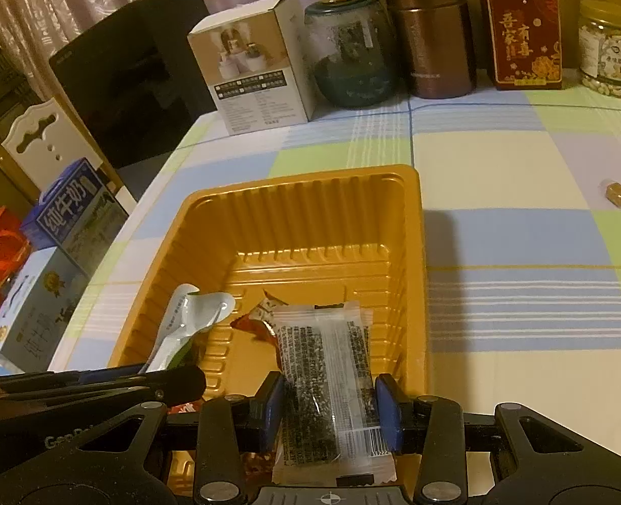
The camera sees the spot at (127, 41) at a depth of 25 inches.
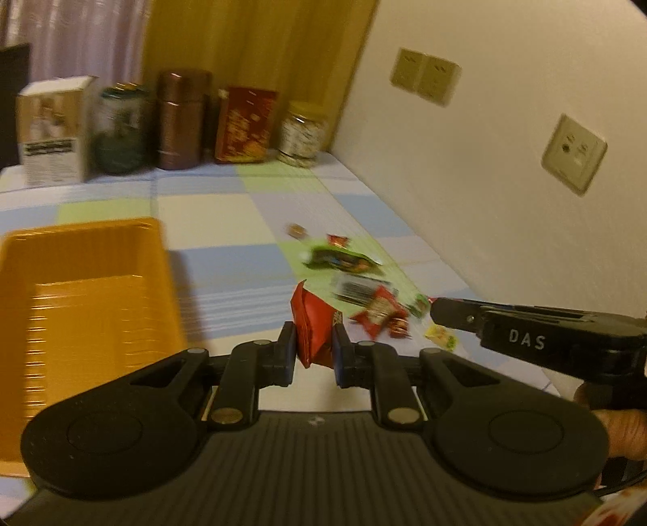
The camera sees the spot at (505, 367) at a depth of 14 inches.
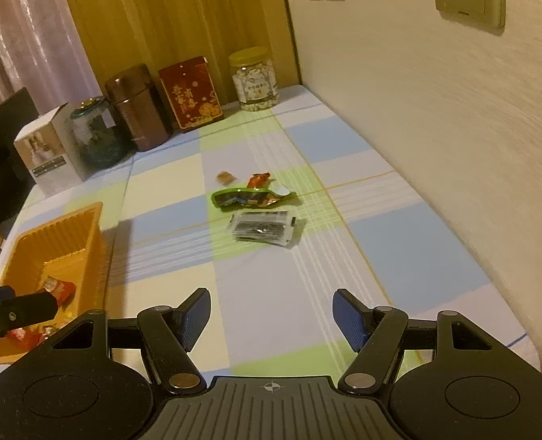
The camera sees the spot at (167, 234) at a depth of 17 inches.
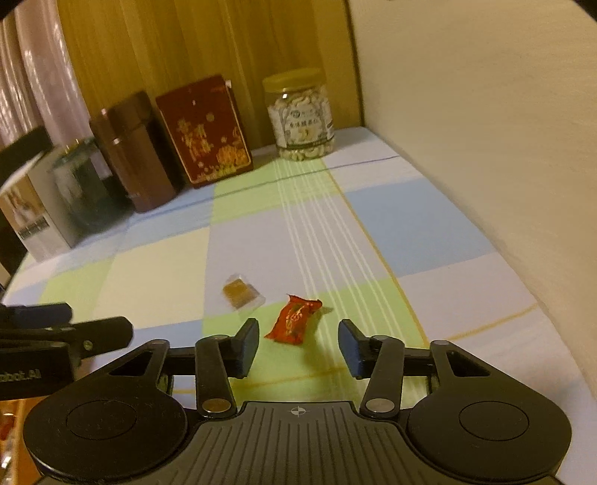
The camera sees the spot at (531, 193) at a depth of 7 inches.
